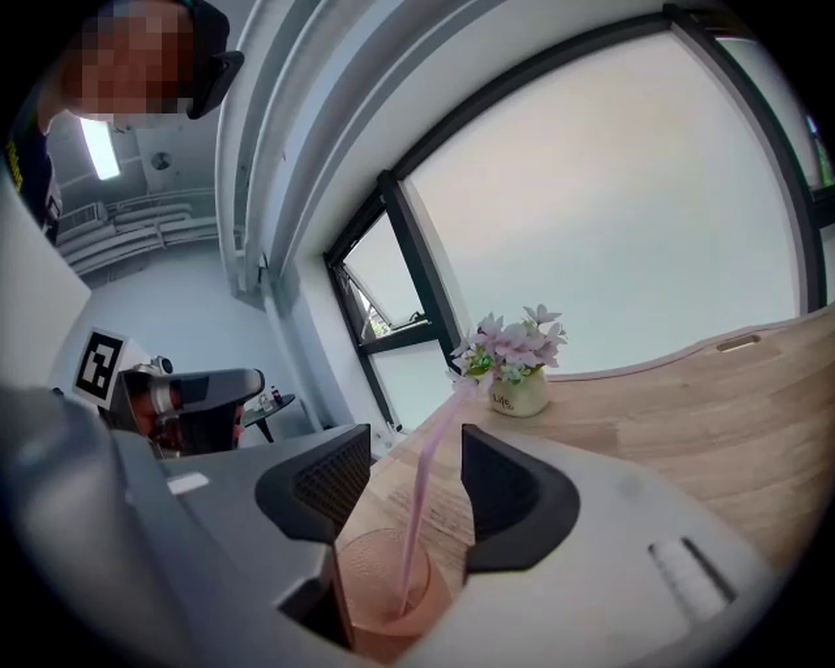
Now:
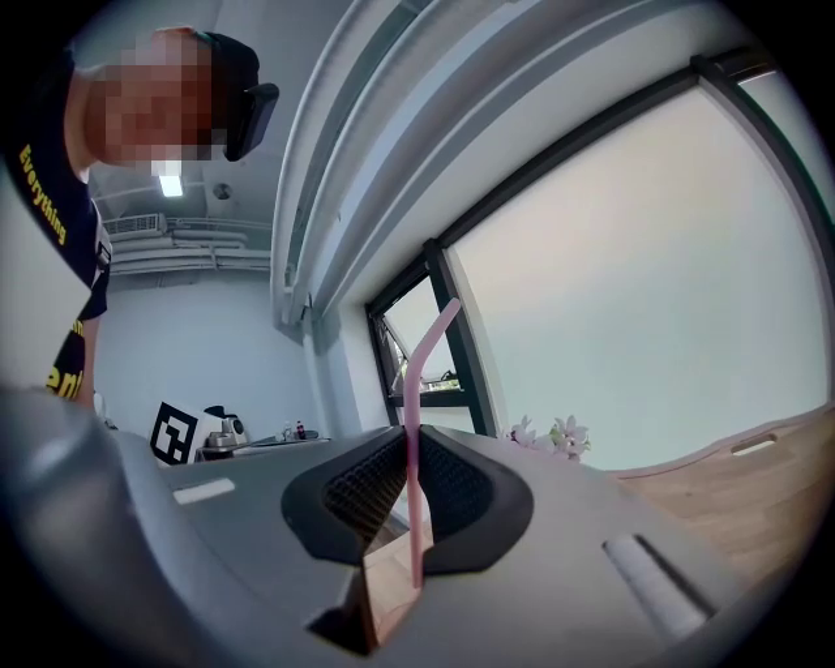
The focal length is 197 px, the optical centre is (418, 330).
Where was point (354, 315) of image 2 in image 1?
[312, 266]
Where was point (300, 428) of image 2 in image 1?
[276, 393]
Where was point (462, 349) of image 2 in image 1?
[427, 283]
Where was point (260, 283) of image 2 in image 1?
[211, 253]
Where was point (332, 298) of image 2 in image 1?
[287, 253]
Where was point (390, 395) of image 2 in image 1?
[361, 344]
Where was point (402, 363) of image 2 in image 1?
[369, 310]
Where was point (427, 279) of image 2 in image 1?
[384, 215]
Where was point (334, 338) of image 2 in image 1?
[296, 295]
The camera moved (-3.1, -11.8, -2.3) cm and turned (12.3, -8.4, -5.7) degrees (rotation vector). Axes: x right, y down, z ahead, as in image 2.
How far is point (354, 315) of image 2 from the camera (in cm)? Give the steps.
Same point in image 1: (312, 266)
Lens distortion: too large to triangulate
Depth by eye ~ 166.3 cm
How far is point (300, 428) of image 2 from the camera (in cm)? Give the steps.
Same point in image 1: (276, 393)
Lens distortion: too large to triangulate
Depth by eye ~ 148.9 cm
